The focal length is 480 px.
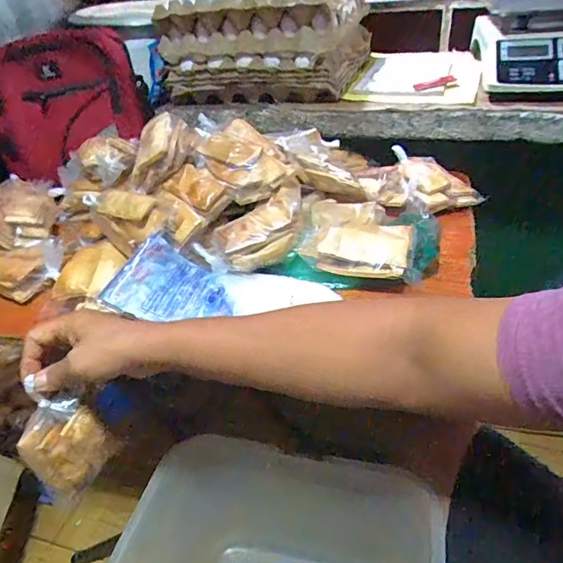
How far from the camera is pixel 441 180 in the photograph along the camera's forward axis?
0.622 m

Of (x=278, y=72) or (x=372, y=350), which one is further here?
(x=278, y=72)

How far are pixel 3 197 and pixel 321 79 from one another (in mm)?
482

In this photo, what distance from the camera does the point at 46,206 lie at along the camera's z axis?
688 mm

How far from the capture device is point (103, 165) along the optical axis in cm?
57.2

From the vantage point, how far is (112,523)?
3.575 feet

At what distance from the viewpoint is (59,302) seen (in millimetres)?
529

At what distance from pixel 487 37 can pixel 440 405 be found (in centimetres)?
68.6

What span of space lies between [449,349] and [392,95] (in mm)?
499

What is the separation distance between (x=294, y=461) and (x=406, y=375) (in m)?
0.271

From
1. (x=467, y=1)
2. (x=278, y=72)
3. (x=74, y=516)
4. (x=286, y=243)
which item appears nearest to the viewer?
(x=286, y=243)

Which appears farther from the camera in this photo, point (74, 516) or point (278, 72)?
point (74, 516)

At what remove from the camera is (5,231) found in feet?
1.993

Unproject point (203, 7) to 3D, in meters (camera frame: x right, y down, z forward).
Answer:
(-0.118, -0.412, 0.709)

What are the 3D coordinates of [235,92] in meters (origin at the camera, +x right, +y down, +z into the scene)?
(-0.075, -0.308, 0.773)

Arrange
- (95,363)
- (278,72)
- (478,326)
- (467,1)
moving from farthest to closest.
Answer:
(467,1)
(278,72)
(95,363)
(478,326)

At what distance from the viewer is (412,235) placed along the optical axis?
0.525m

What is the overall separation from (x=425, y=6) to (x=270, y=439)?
78.8 centimetres

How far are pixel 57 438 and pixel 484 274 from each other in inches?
25.78

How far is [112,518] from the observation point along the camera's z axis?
1.096 metres

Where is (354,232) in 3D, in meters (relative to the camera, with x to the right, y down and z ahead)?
(0.080, -0.053, 0.520)

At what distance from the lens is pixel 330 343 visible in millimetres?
383

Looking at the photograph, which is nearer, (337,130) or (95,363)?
(95,363)
